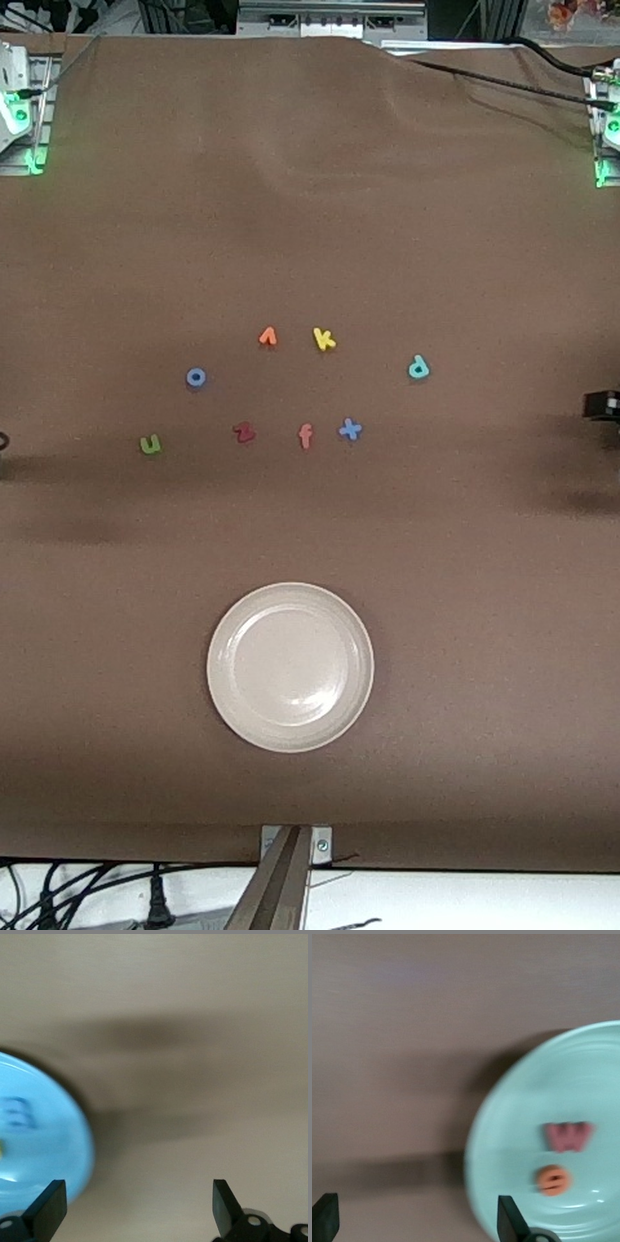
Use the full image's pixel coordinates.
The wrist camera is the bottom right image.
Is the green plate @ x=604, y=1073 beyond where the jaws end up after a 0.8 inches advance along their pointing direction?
yes
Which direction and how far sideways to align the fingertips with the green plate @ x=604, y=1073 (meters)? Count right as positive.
0.136
